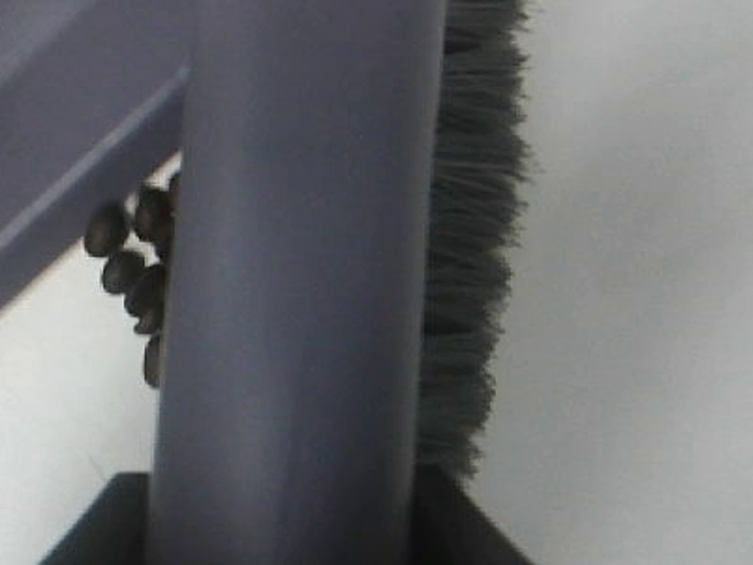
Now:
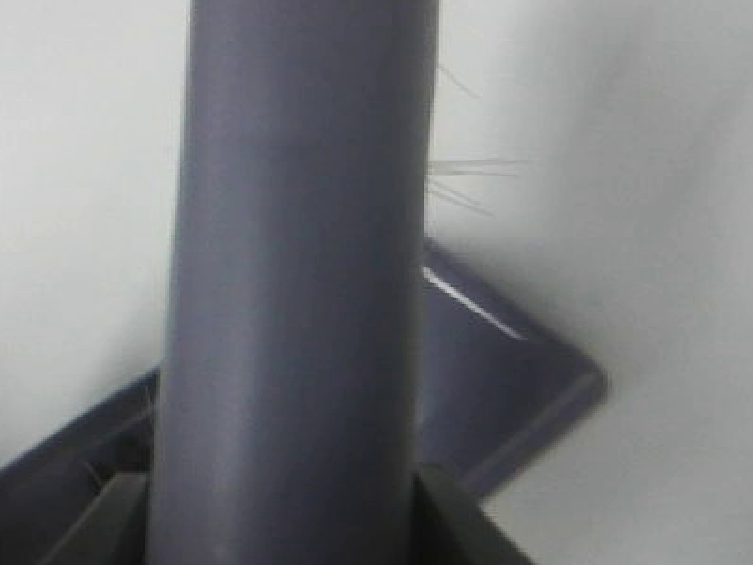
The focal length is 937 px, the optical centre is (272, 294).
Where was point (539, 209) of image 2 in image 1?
out of view
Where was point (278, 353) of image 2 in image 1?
moved
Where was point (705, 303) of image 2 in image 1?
out of view
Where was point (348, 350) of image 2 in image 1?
moved
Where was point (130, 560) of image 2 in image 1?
on the gripper
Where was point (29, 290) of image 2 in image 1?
out of view
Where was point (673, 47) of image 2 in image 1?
out of view
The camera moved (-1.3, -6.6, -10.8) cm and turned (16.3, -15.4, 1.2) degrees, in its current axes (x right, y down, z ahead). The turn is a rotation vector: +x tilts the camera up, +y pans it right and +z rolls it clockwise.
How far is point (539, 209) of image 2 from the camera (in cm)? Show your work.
In image 1: out of view, so can't triangulate
Estimated depth ≈ 28.7 cm
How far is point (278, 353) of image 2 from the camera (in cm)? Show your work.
In image 1: it moved, so can't triangulate
Estimated depth ≈ 8.8 cm
